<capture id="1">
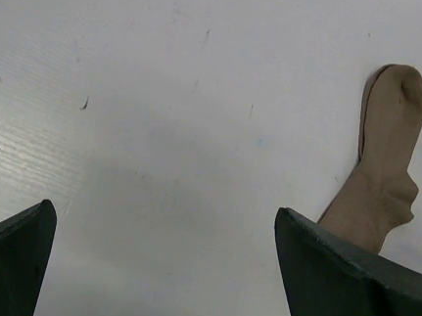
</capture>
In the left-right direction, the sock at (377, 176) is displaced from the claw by 0.229 m to the right.
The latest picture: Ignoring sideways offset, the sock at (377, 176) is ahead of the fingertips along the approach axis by 0.191 m.
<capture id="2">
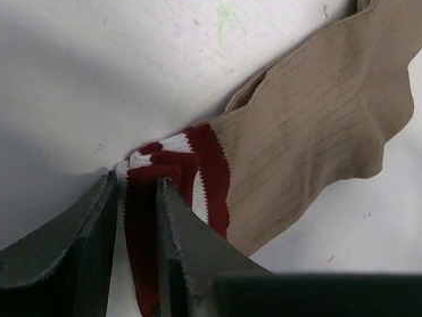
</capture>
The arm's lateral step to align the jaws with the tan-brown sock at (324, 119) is 0.088 m to the right.
